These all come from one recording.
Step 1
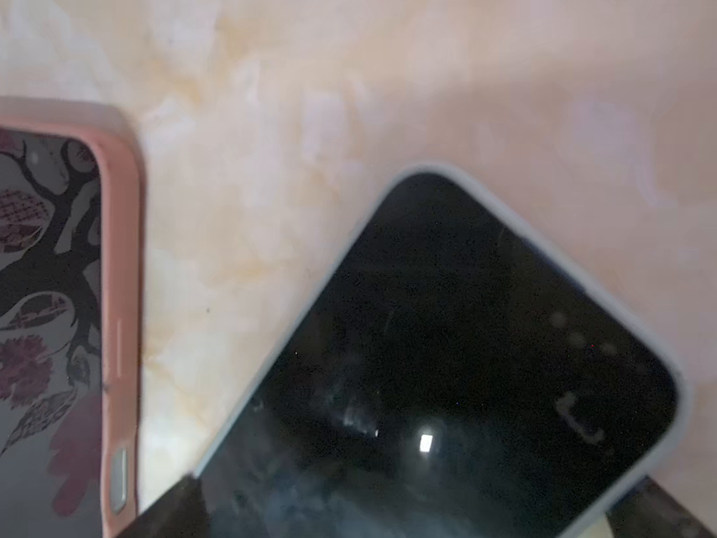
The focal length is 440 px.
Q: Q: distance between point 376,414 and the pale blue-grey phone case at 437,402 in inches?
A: Around 0.6 inches.
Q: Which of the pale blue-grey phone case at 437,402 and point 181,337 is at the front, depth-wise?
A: The pale blue-grey phone case at 437,402 sits closer.
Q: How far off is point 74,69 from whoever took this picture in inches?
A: It's about 5.6 inches away.
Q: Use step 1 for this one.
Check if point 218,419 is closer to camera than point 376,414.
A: no
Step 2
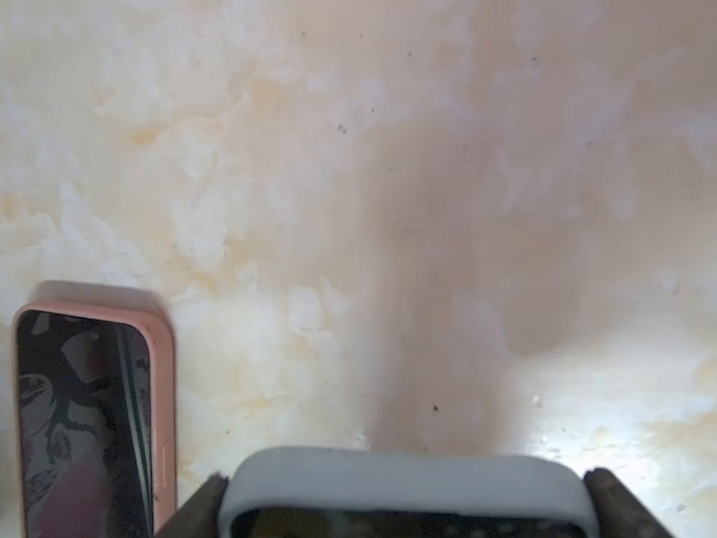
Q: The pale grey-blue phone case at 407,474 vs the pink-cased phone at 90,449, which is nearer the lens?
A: It's the pale grey-blue phone case.
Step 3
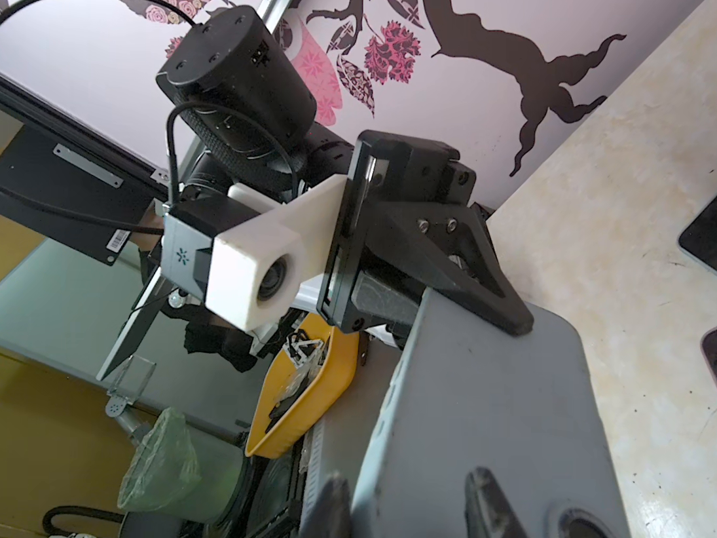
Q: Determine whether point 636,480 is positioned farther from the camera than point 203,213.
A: yes
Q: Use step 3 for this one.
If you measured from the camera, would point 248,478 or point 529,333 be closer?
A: Point 529,333 is in front.
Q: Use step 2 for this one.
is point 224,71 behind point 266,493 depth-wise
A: yes
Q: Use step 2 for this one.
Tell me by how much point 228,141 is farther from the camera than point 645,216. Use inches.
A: 1.8 inches more distance.
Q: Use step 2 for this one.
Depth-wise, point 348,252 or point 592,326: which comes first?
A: I'd say point 592,326.
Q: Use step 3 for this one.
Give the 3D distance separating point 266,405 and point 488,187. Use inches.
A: Just about 27.4 inches.
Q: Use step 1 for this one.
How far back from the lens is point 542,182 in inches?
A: Approximately 3.6 inches.
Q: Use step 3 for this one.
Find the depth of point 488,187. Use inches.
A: About 29.8 inches.
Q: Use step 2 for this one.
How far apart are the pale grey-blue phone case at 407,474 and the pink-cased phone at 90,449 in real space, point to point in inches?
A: About 6.8 inches apart.
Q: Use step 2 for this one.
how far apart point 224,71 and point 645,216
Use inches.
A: Around 6.1 inches.
